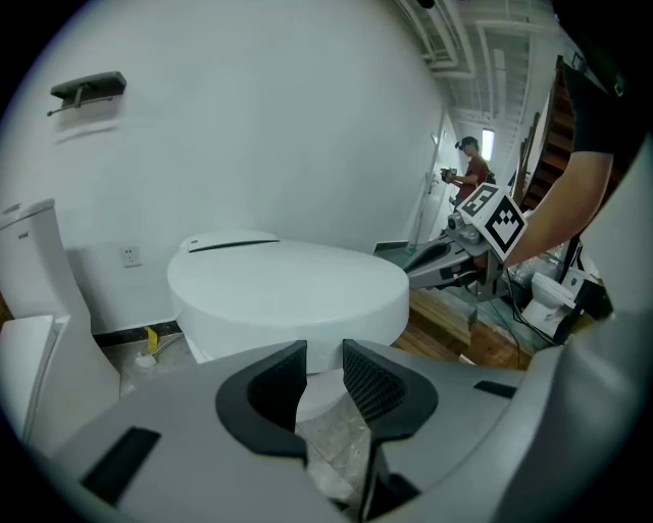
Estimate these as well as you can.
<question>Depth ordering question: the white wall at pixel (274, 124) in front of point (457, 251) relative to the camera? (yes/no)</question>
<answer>No.</answer>
